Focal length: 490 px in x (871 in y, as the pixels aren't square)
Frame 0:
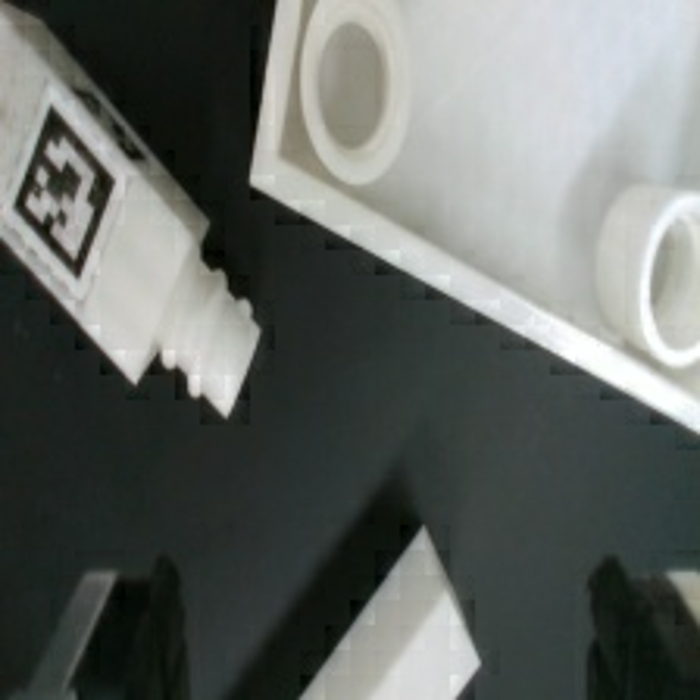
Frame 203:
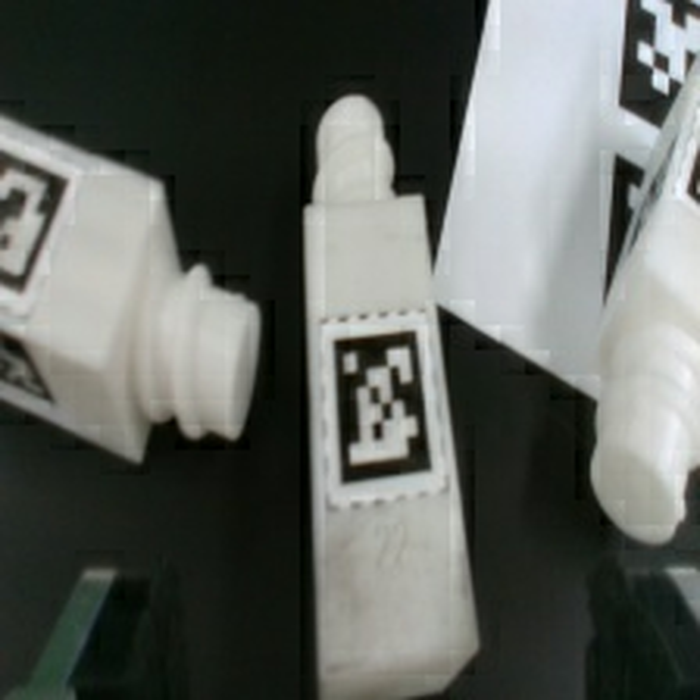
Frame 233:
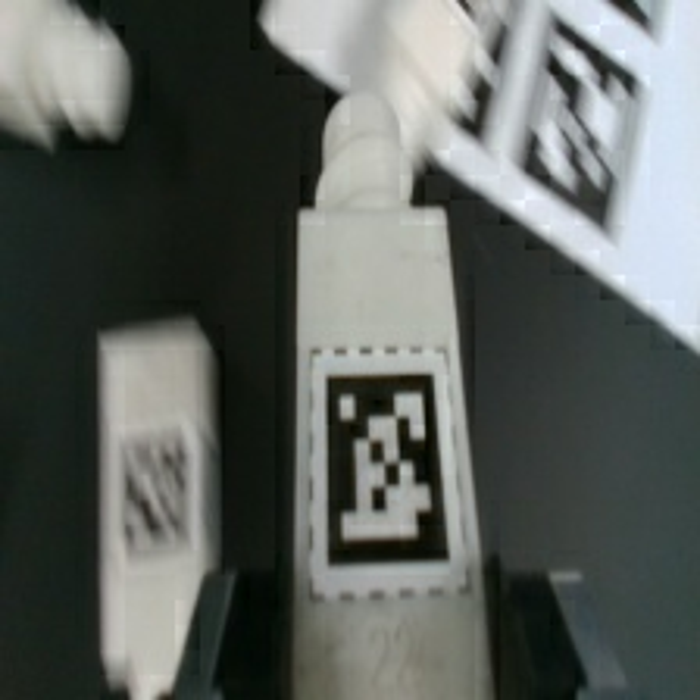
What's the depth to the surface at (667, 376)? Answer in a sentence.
It's roughly 212 mm from the lens.
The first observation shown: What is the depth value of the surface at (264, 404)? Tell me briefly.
Somewhere near 180 mm.
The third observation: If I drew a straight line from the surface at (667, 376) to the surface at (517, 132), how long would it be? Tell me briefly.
About 87 mm.
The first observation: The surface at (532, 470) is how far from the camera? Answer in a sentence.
I'd say 196 mm.
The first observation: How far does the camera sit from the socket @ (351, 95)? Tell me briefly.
Maybe 167 mm.
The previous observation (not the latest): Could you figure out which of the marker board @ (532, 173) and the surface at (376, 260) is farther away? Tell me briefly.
Farther: the marker board @ (532, 173)
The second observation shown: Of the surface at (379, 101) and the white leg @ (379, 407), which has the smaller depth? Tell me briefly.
Closer: the white leg @ (379, 407)
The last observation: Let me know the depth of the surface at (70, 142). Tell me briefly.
Roughly 195 mm from the viewpoint.
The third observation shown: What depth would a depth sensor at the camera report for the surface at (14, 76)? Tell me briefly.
Roughly 187 mm.
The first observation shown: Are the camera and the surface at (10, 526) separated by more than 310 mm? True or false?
False
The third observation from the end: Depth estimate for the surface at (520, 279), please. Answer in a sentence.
It's 183 mm away.
